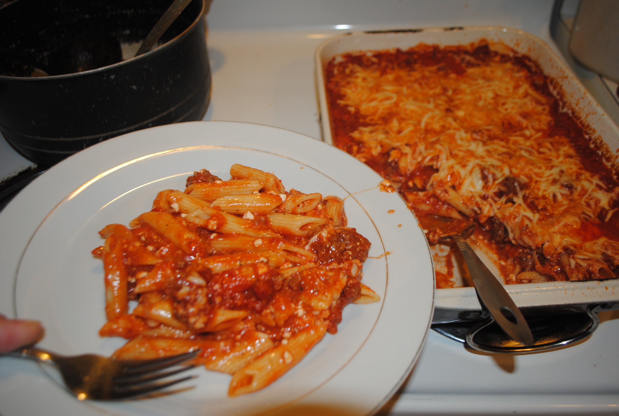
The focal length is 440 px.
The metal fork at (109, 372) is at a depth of 0.24 m.
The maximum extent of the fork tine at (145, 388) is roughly 0.04 m.
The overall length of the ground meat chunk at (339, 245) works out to 0.04 m.
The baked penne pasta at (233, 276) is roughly 0.16 m across.
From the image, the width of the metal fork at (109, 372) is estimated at 0.02 m.
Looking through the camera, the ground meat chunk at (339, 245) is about 0.29 m away.
